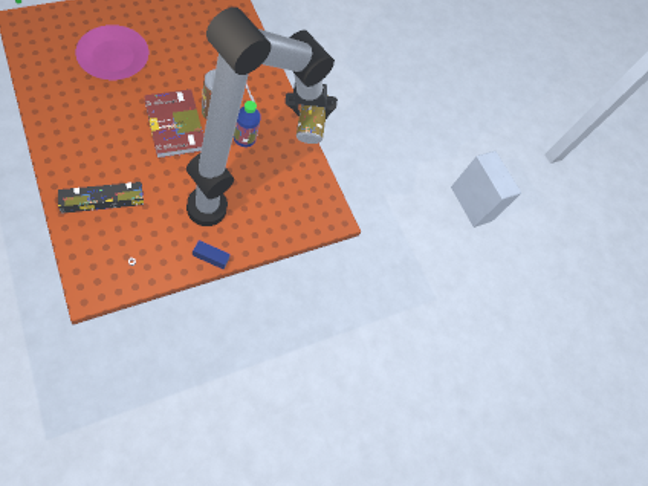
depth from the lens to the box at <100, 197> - 1.4 meters
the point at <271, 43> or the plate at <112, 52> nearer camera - the point at <271, 43>
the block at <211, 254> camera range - 1.4 meters
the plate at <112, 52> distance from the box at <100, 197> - 0.5 meters
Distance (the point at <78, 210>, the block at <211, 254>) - 0.3 meters
